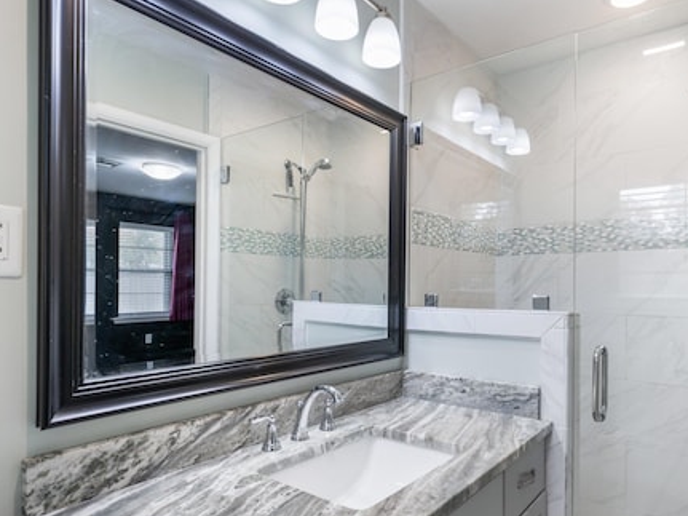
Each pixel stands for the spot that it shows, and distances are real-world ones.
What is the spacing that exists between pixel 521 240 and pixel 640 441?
1.03 metres

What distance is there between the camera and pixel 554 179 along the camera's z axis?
187 centimetres

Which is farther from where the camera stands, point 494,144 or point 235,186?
point 494,144

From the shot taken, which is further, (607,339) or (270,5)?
(607,339)

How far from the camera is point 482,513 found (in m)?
1.04

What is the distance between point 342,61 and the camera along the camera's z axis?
1.61m

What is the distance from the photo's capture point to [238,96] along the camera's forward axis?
50.3 inches

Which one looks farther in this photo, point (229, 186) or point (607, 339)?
point (607, 339)

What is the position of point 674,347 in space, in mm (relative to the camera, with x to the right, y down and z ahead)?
(1382, 374, 1852)

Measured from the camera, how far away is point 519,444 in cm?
120

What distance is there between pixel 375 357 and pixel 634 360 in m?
1.18

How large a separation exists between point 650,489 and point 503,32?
7.02ft

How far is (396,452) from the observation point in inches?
51.5

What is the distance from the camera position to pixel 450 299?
5.92ft

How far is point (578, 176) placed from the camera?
75.6 inches

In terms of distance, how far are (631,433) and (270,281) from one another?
5.65ft

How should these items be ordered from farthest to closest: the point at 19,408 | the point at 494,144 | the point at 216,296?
the point at 494,144 > the point at 216,296 > the point at 19,408

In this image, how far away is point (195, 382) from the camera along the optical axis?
110 centimetres

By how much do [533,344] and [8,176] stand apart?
55.1 inches

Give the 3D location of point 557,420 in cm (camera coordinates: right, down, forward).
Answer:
(67, 51, 139)

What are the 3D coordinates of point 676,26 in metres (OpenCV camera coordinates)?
(1.28, -0.89, 1.79)

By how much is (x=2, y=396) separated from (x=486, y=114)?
1804 millimetres

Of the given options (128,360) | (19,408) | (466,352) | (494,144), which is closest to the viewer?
(19,408)
